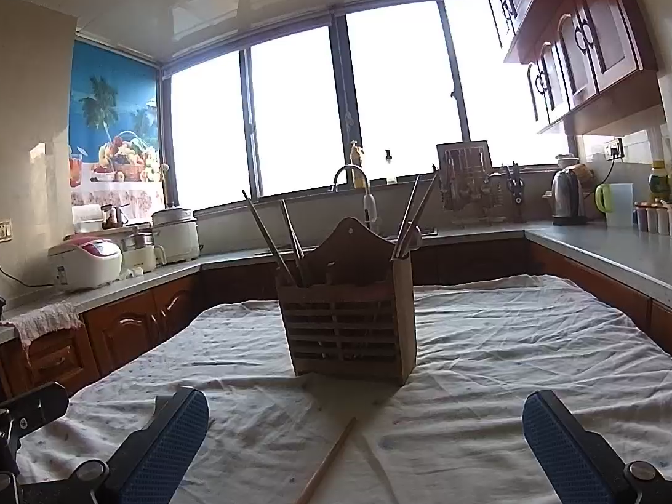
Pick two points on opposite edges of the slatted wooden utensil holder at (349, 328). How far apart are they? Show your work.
True size ≈ 18.7 cm
Edges: (341, 222), (350, 376)
Size in the image = √((350 − 341)² + (376 − 222)²) = 154 px
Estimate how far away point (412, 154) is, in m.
2.090
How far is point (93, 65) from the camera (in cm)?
155.7
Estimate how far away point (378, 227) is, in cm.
190.0
